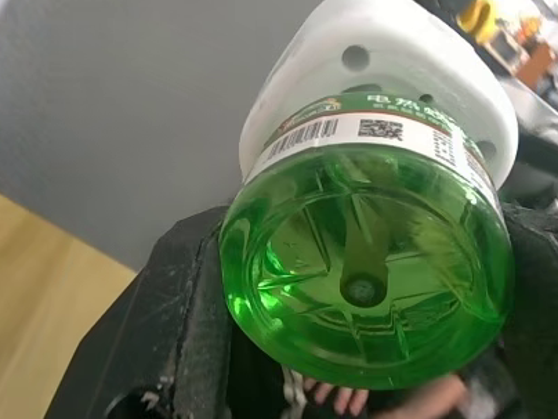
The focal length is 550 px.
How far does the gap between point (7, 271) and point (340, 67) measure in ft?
1.443

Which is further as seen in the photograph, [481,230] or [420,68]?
[420,68]

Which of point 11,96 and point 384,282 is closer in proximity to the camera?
point 384,282

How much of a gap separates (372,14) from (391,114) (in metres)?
0.039

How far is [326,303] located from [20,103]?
723 mm

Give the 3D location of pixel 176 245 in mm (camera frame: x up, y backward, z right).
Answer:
(-5, -84, -15)

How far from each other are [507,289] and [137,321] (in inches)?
2.08

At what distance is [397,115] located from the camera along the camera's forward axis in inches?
3.30

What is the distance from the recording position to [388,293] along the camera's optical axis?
3.42 inches

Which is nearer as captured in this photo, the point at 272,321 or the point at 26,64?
the point at 272,321

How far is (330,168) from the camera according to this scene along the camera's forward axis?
0.250 feet

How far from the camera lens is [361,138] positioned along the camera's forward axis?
0.076m

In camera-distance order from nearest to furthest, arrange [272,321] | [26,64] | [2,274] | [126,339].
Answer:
[126,339] < [272,321] < [2,274] < [26,64]

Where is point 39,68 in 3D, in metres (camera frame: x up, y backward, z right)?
(0.178, -0.691, -0.301)

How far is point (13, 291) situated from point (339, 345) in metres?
0.432

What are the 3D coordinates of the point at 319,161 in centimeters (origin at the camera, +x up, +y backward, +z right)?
(0.7, -7.6, 0.6)

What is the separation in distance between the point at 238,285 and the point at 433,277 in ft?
0.100

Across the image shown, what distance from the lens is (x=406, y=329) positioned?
0.294 feet

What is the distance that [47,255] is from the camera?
52.0cm

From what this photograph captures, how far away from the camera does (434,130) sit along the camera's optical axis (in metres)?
0.083

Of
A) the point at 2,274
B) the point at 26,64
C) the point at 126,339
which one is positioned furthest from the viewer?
the point at 26,64

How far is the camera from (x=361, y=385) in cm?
9.3

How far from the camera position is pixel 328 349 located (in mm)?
93
